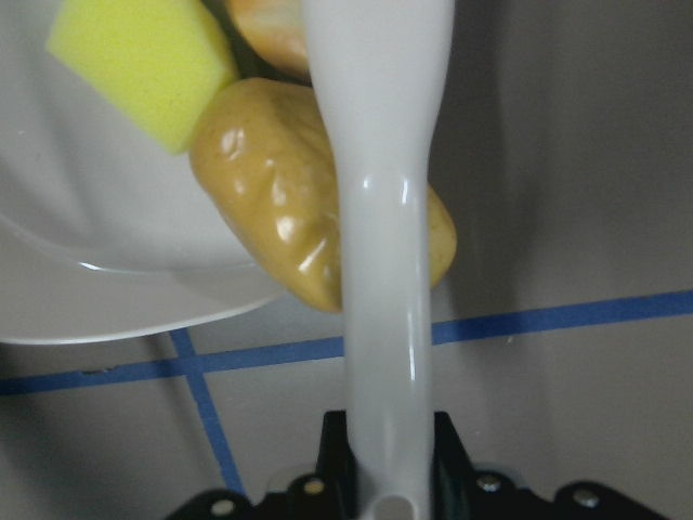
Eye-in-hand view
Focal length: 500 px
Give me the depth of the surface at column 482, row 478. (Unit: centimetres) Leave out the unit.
11.4
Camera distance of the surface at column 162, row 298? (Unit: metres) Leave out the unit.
0.222
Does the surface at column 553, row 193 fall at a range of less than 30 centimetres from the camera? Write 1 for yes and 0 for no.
1
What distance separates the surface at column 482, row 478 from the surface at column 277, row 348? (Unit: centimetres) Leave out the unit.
13.4
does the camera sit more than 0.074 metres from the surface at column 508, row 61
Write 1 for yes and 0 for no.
1
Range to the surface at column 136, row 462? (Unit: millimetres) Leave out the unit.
275
